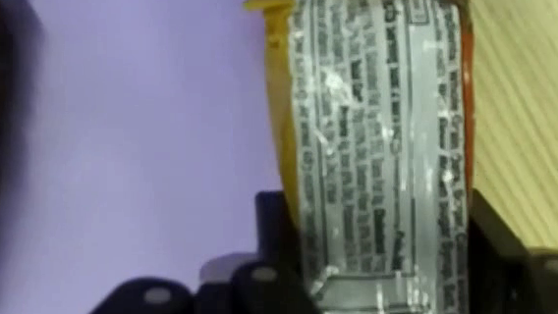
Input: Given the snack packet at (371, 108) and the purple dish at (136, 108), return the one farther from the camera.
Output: purple dish
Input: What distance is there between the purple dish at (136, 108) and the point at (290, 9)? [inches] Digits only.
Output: 3.3
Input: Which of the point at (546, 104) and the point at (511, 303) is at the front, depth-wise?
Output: point at (511, 303)
